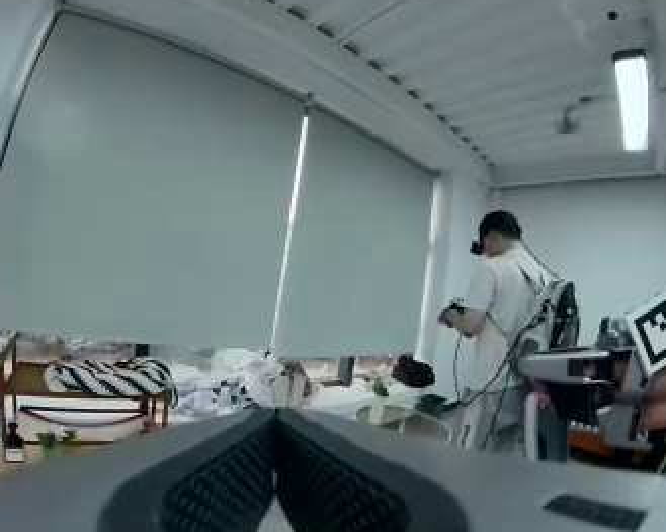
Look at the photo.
How far is the spot at pixel (270, 61) from where the picture was taken (meters)? Round it. Digits only.
1.8

What's the depth of the spot at pixel (399, 189) in this frame (meters)? Round it. Digits only.
2.9

From the camera, how far is the spot at pixel (260, 342) (meters)? Round it. Digits only.
2.0

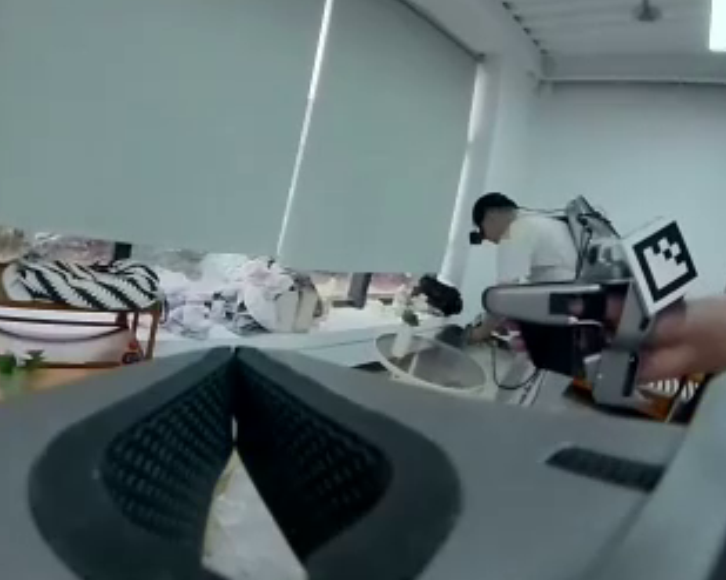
How far is the spot at pixel (555, 184) from where the picture was taken (meters)? Round it. Digits only.
3.4

What's the depth of the spot at pixel (198, 203) in this frame (meters)? Round it. Digits only.
1.5

From the camera, how far is the spot at pixel (388, 127) (meters)? Round it. Digits only.
2.3

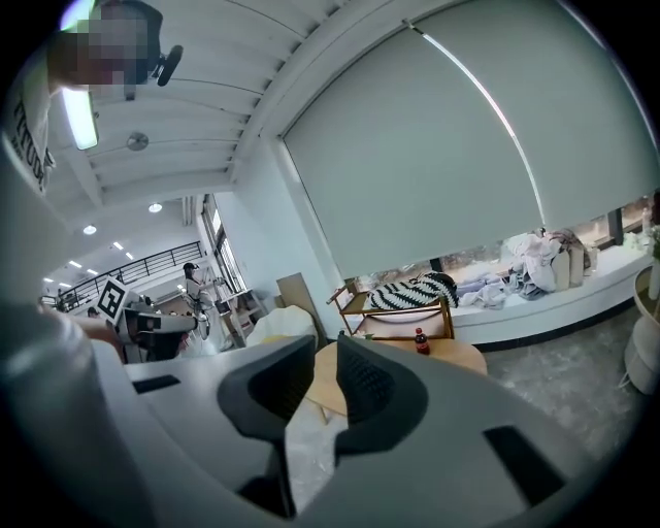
How far is the spot at pixel (207, 226) from where the picture was taken (meters)? Round it. Digits only.
5.3

What's the depth of the spot at pixel (423, 309) in this frame (meters)? Round it. Digits only.
1.0

From the camera, how far is the spot at pixel (363, 235) (meters)? Round it. Digits only.
1.4

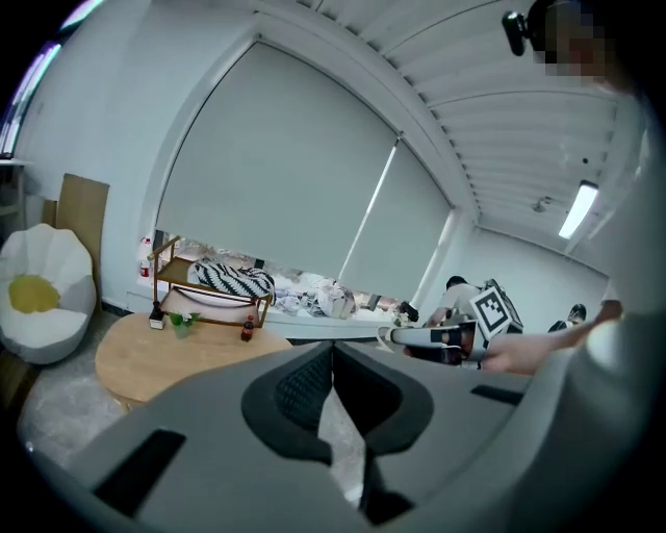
How far is the spot at pixel (306, 227) from where the picture was taken (meters)? Round it. Digits only.
1.3

What's the depth of the spot at pixel (414, 268) in this frame (meters)? Round it. Digits only.
2.2

From the camera, how far is the spot at pixel (305, 321) (meters)? Round it. Digits only.
1.4

